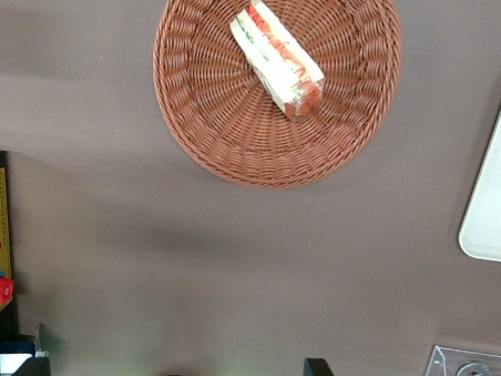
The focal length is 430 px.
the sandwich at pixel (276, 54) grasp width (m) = 0.053
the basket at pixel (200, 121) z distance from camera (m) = 0.579
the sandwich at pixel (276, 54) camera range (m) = 0.467
